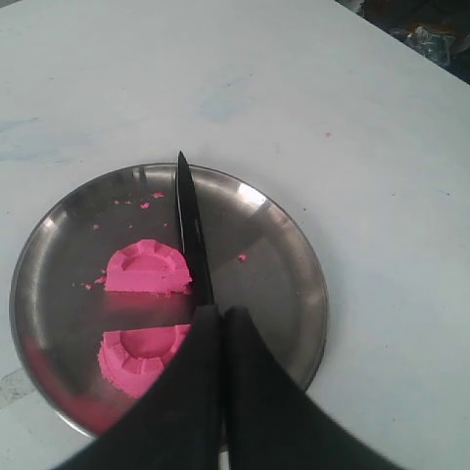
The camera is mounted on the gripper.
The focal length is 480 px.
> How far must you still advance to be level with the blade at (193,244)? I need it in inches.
11.9 in
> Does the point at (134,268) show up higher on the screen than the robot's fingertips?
yes
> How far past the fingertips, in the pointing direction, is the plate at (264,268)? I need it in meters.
0.298 m
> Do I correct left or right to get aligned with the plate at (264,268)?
right
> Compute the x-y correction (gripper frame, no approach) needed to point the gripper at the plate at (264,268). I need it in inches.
right: 1.7 in, down: 5.2 in
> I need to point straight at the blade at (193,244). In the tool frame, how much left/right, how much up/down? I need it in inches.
left: 0.9 in, down: 4.3 in
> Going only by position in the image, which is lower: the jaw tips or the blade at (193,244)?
the jaw tips
